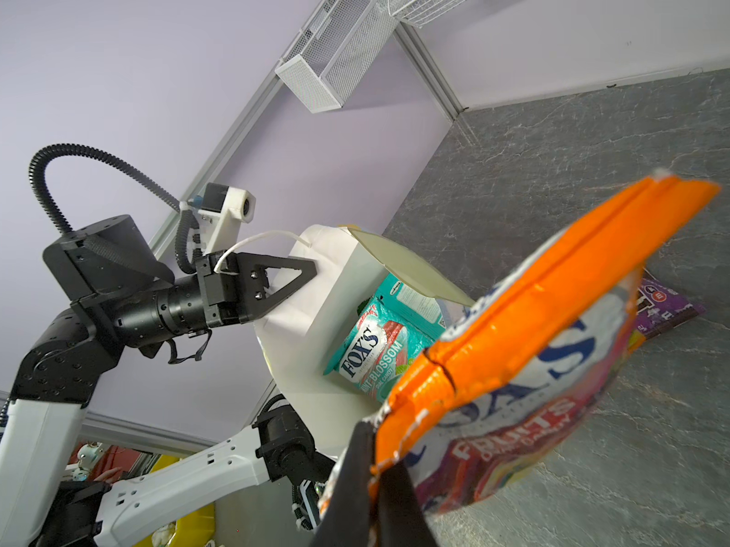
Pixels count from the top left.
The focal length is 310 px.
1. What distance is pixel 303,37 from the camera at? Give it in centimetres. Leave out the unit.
59.4
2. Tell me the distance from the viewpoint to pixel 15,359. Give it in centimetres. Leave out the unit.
54.6
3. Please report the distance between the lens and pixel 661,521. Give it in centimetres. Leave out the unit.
26.2
